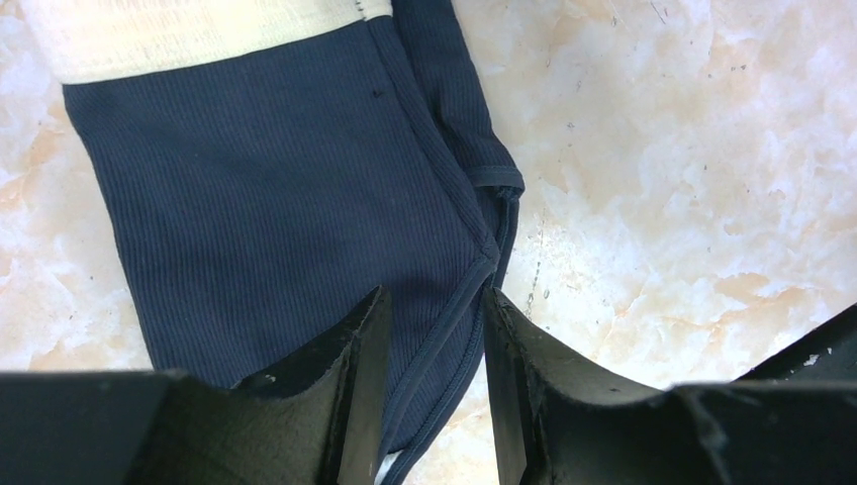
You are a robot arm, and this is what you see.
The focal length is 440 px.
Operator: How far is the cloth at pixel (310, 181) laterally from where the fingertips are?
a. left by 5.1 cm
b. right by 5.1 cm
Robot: a
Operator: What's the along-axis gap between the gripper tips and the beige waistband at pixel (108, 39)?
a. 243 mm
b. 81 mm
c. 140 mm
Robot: b
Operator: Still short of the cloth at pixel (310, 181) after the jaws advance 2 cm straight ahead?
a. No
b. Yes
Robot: b
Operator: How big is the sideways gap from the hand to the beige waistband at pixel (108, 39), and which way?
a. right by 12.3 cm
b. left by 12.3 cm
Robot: b
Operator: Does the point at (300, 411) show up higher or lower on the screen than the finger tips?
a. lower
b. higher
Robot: a
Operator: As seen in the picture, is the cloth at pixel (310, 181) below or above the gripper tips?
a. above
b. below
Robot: a
